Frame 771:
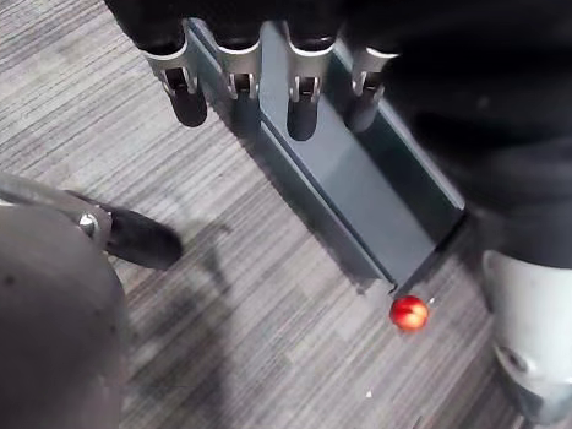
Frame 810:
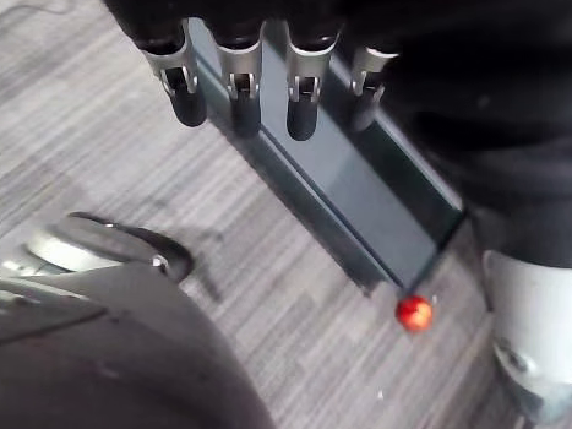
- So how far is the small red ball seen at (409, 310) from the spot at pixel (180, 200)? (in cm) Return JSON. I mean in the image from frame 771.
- {"result_cm": 43.2}
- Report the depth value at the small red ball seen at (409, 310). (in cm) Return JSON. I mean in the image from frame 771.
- {"result_cm": 64.7}
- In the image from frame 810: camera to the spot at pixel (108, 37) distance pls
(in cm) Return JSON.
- {"result_cm": 58.0}
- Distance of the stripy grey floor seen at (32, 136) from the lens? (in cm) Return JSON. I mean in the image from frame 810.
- {"result_cm": 53.1}
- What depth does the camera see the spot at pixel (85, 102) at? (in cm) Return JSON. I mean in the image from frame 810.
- {"result_cm": 55.9}
